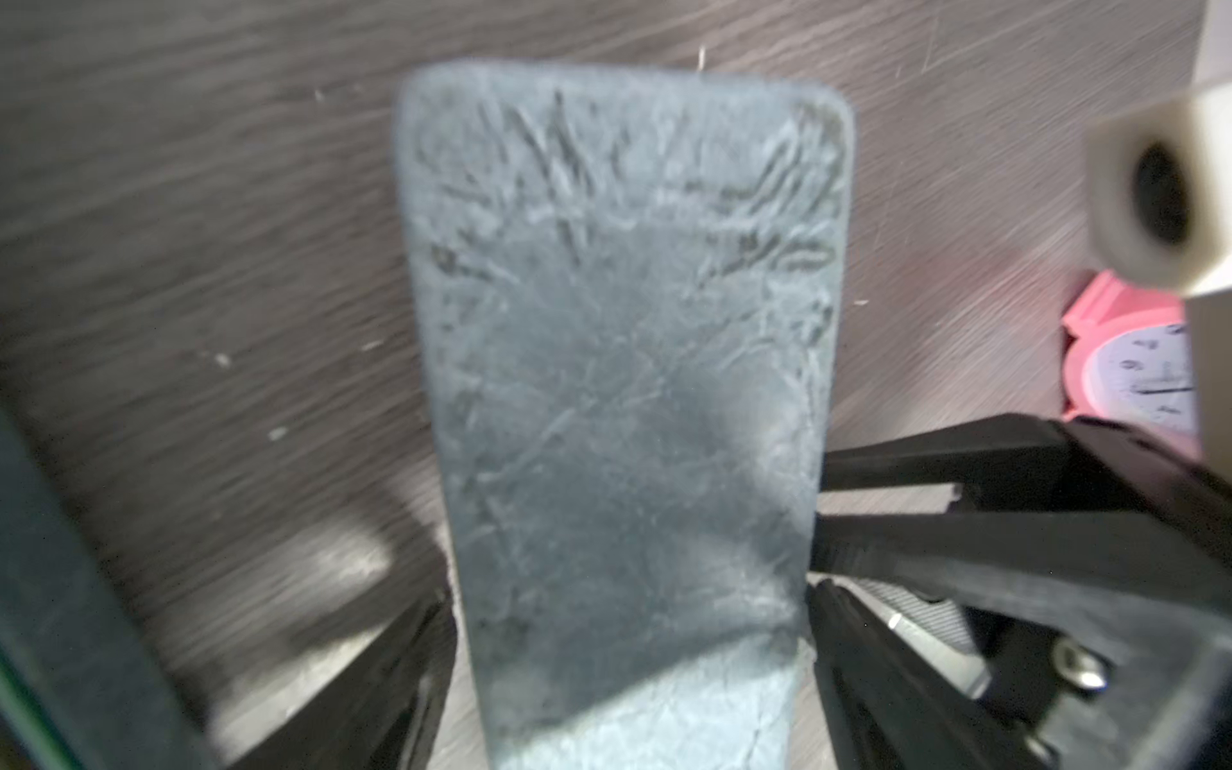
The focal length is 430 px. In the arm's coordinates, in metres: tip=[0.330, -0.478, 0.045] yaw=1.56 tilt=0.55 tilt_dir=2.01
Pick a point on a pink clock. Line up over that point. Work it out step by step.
Pink clock: pixel (1127, 360)
Spot straight below the gripper: (626, 614)
Error right in the image ~ 0.299 m
Error up in the image ~ 0.022 m
Image right, in the arm's axes = (cos(yaw), sin(yaw)) = (cos(1.56), sin(1.56)) = (0.011, 1.000)
Image up, in the arm's axes = (-sin(yaw), cos(yaw)) = (-1.000, 0.011)
Move = error right * image right + error up * image up = 0.299 * (0.011, 1.000) + 0.022 * (-1.000, 0.011) = (-0.019, 0.299) m
Goal = tip + move = (0.330, -0.478) + (-0.019, 0.299) = (0.311, -0.179) m
Distance to move = sqrt((-0.019)**2 + 0.299**2) = 0.300 m
Lined up already (within 0.02 m)? 0.300 >= 0.02, so no
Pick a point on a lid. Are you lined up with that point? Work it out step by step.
Lid: pixel (620, 347)
Spot straight below the gripper: (626, 614)
Error right in the image ~ -0.009 m
Error up in the image ~ 0.060 m
Image right, in the arm's axes = (cos(yaw), sin(yaw)) = (cos(1.56), sin(1.56)) = (0.011, 1.000)
Image up, in the arm's axes = (-sin(yaw), cos(yaw)) = (-1.000, 0.011)
Move = error right * image right + error up * image up = -0.009 * (0.011, 1.000) + 0.060 * (-1.000, 0.011) = (-0.060, -0.008) m
Goal = tip + move = (0.330, -0.478) + (-0.060, -0.008) = (0.270, -0.486) m
Distance to move = sqrt((-0.060)**2 + (-0.008)**2) = 0.061 m
Lined up (within 0.02 m)? 0.061 >= 0.02, so no
